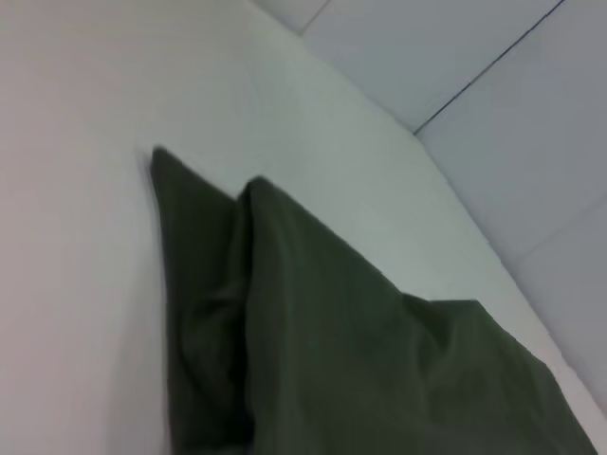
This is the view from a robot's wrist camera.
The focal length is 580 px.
How far is point [210, 399] from where the picture was taken? Roughly is fine. Write numbers in words.

Ten inches

Which is at a greater distance from the camera, point [513, 235] or point [279, 281]?

Point [513, 235]

If you stretched a string from point [279, 281] straight to point [494, 219], how long would it be? Roughly is fine. Write numbers in words.

Thirty-six inches

What depth does the camera see point [493, 43] at? Roughly is fine. Write numbers in words.

Forty-six inches

